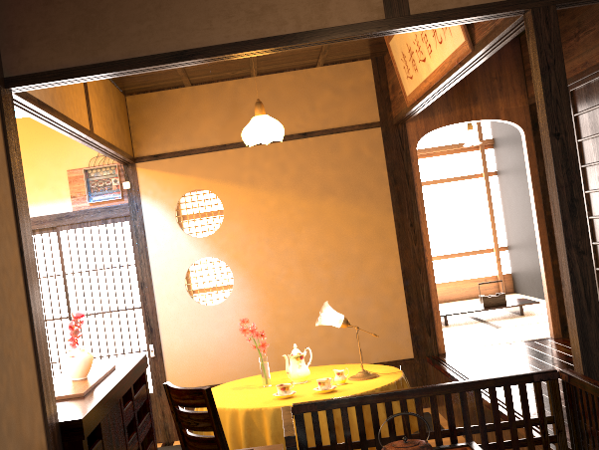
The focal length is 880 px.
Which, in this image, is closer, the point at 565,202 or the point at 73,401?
the point at 565,202

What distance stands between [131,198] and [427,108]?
2661 mm

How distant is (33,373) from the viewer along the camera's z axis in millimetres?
3562

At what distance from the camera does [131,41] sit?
12.3 feet

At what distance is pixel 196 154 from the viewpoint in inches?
300

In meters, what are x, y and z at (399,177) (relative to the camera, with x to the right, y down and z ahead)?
(0.85, -0.40, 7.68)

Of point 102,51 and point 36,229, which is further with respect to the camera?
point 36,229

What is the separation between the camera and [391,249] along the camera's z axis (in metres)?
7.68

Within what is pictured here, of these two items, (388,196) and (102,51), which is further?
(388,196)

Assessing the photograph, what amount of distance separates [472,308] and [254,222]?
329 cm

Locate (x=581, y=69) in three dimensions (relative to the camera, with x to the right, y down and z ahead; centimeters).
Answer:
(199, -110, 649)

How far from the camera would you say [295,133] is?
25.1ft

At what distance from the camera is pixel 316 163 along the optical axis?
7.66 metres

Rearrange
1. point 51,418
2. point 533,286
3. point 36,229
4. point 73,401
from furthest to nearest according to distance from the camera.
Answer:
point 533,286 → point 36,229 → point 73,401 → point 51,418

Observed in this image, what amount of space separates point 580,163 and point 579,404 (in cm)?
353

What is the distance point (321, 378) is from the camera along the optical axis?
527 cm

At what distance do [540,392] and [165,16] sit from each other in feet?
7.31

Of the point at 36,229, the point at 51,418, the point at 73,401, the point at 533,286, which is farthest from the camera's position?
the point at 533,286

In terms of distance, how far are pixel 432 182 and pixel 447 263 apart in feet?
14.7

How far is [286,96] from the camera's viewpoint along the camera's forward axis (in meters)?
7.66

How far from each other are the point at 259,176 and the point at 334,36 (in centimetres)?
392

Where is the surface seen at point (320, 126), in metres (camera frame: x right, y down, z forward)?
(0.18, -0.84, 7.67)

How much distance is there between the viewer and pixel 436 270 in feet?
53.0
